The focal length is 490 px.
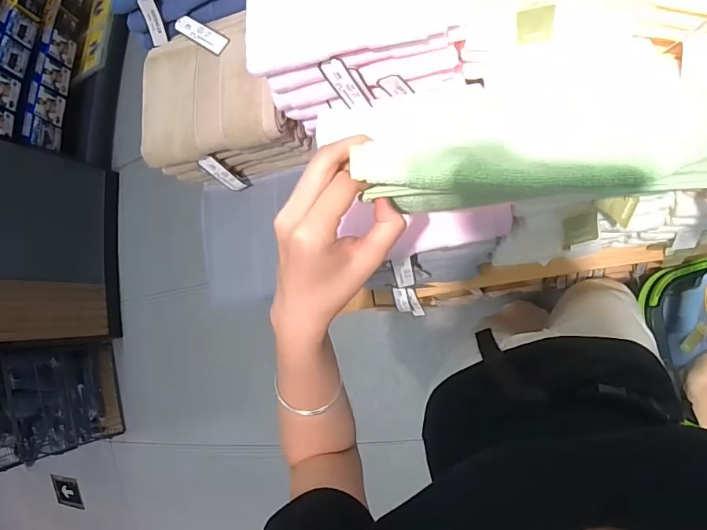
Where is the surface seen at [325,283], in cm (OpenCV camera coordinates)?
(-1.8, 1.1, 29.9)

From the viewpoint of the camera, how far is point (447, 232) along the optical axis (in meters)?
0.50

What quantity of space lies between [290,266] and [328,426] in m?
0.19

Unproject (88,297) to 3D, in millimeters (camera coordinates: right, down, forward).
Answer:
(-1026, 96, 1647)

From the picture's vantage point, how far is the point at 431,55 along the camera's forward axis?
45.0 centimetres

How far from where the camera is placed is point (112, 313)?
76.17 inches

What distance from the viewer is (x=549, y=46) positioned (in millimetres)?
428

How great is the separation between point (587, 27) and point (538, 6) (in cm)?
6.7

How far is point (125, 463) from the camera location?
196.0 centimetres

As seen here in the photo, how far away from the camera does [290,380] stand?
1.220 ft

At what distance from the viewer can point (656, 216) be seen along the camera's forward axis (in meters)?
0.49

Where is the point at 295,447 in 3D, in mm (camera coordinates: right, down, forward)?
(-58, 162, 418)

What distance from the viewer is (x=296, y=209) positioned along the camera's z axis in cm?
28.6

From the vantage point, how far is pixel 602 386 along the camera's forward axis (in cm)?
40.3
